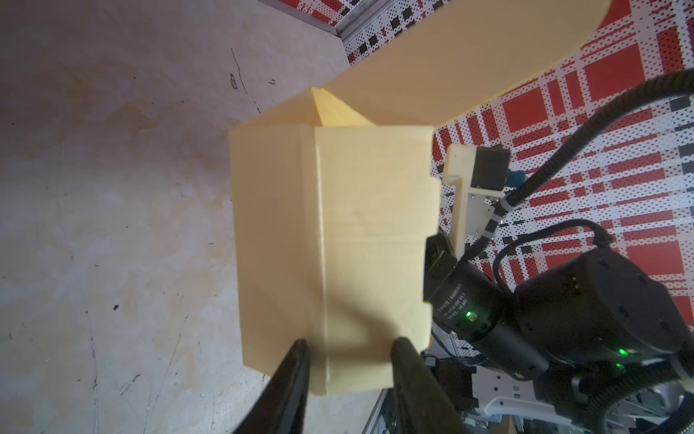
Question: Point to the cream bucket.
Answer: I don't see the cream bucket anywhere in the frame.

Question: What distance is the box from the camera at?
Answer: ~8.4 centimetres.

Question: Estimate depth: the spot at (528,124).
Answer: ~54.1 centimetres.

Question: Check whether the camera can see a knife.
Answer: No.

